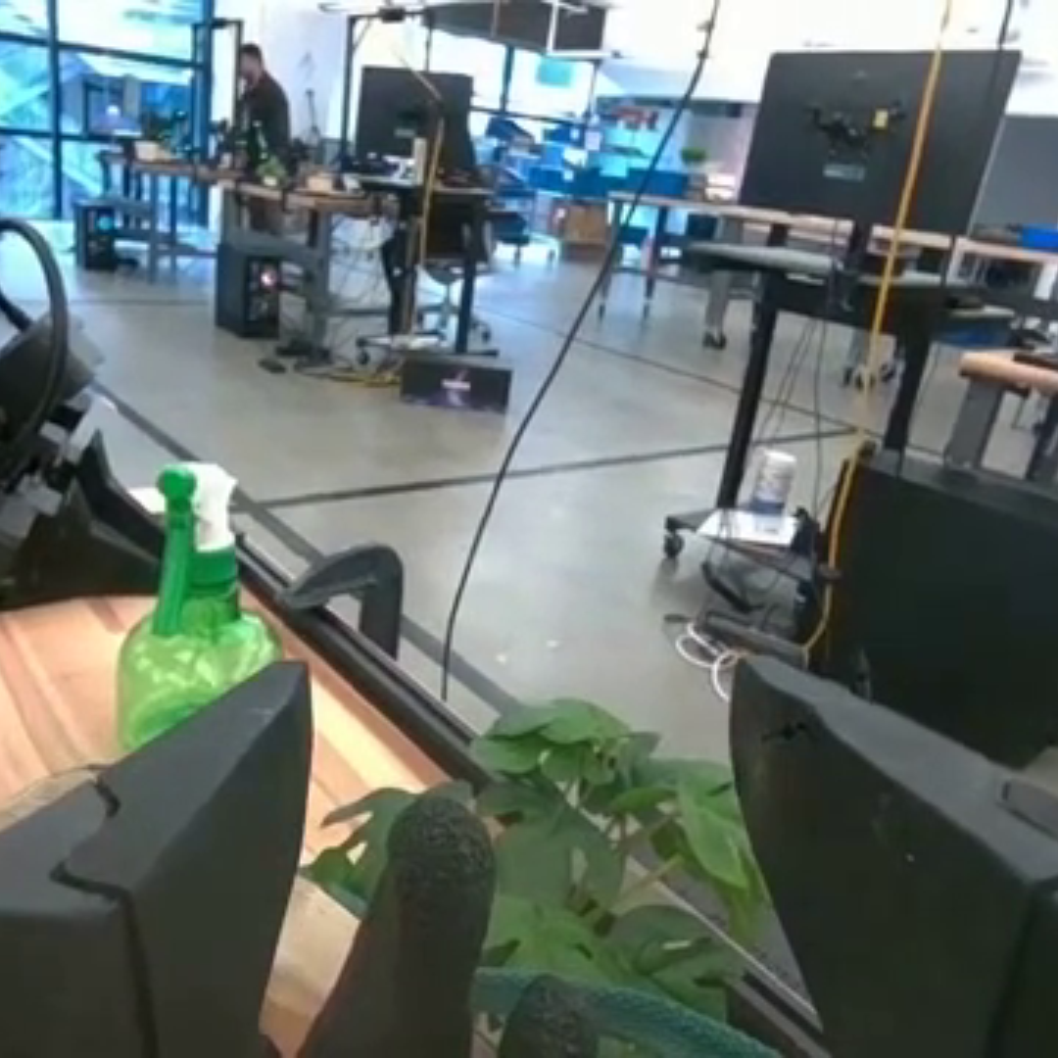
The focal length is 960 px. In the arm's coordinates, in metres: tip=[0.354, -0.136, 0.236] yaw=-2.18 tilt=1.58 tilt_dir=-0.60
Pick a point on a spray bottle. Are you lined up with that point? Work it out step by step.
Spray bottle: pixel (201, 645)
Going straight down, the gripper lands: below the picture
Error right in the picture: about -0.103 m
Error up in the picture: about 0.291 m
Picture right, in the arm's axes = (cos(yaw), sin(yaw)) = (cos(-2.18), sin(-2.18)) = (-0.572, -0.820)
Picture up, in the arm's axes = (-sin(yaw), cos(yaw)) = (0.820, -0.572)
Move = error right * picture right + error up * picture up = -0.103 * (-0.572, -0.820) + 0.291 * (0.820, -0.572) = (0.298, -0.082) m
Goal = tip + move = (0.354, -0.136) + (0.298, -0.082) = (0.652, -0.218) m
Length of the move = sqrt(0.298^2 + (-0.082)^2) = 0.309 m
Lined up (within 0.02 m)? 0.309 >= 0.02, so no
